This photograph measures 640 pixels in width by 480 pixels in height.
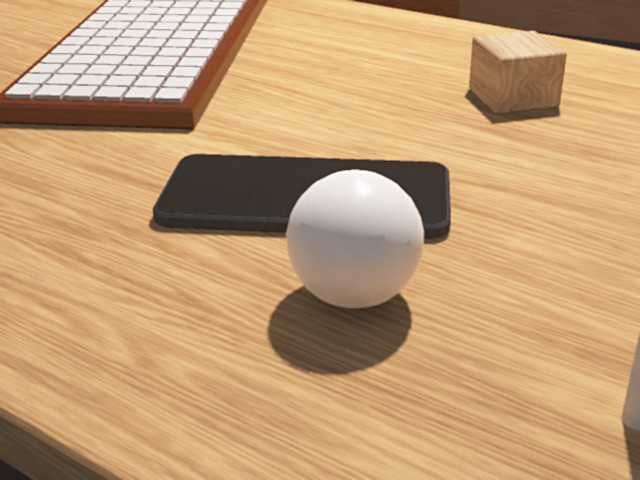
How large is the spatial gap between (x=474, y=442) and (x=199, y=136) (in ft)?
0.94

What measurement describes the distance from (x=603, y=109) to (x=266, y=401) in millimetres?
333

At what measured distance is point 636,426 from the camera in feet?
0.99

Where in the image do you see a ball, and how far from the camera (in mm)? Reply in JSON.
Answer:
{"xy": [355, 239], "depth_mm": 332}

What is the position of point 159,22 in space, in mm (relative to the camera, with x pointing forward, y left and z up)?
(660, 122, 165)

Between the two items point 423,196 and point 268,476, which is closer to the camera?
point 268,476

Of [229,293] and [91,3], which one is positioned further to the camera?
[91,3]

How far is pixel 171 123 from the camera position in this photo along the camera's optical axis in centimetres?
52.7

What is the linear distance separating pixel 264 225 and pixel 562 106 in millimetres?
236

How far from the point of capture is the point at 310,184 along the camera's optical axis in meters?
0.45

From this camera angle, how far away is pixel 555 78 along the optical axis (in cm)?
53.9

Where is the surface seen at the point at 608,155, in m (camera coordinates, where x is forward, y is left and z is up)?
(0.490, -0.162, 0.048)

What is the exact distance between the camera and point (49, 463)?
0.31m

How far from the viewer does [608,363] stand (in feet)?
1.10

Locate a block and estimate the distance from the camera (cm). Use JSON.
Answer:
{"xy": [517, 71], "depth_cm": 53.0}

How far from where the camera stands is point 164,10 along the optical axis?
0.69 metres

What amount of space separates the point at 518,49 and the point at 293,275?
0.24 meters

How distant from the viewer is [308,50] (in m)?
0.65
